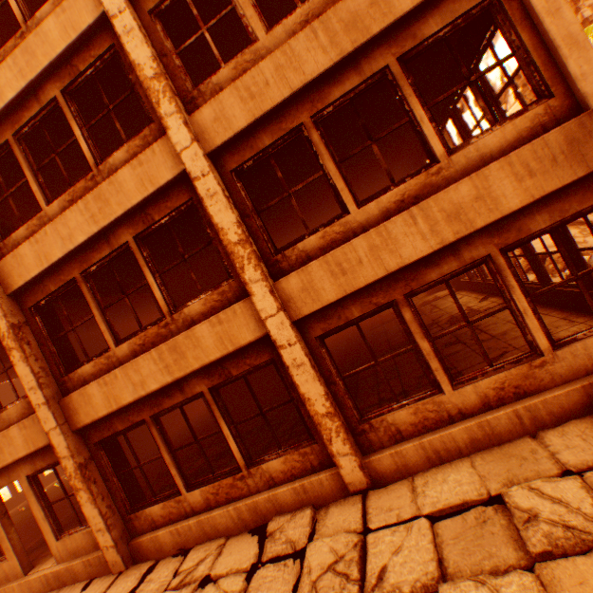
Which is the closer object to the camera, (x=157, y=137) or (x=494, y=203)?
(x=494, y=203)

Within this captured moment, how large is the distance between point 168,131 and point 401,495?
255 inches

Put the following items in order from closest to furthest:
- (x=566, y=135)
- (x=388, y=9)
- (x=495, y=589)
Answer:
(x=495, y=589)
(x=566, y=135)
(x=388, y=9)

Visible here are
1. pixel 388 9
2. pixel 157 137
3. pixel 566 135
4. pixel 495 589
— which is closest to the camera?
pixel 495 589

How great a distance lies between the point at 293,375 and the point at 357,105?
215 inches

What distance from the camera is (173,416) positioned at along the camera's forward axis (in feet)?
48.8

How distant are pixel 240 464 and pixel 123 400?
246 centimetres

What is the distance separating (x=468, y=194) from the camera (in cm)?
407

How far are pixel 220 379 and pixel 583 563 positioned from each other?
4667 mm

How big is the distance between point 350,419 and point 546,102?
5099mm

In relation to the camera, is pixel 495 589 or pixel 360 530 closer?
pixel 495 589

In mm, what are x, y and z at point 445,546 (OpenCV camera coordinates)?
(1569, 2631, 3188)

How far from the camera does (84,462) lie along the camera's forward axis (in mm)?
5874

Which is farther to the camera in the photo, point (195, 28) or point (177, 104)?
point (195, 28)

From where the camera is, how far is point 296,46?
4421 millimetres

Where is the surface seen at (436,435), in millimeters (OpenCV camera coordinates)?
(2039, 2028, 4403)

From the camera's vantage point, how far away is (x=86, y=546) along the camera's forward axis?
6270 millimetres

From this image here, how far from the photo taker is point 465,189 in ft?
13.4

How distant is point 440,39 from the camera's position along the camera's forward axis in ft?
13.8

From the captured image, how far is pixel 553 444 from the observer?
368 cm

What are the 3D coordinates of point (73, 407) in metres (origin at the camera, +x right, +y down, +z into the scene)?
(-4.34, 2.17, 5.90)

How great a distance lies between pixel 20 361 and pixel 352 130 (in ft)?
28.0

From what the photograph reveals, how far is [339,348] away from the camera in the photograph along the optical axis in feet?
45.8
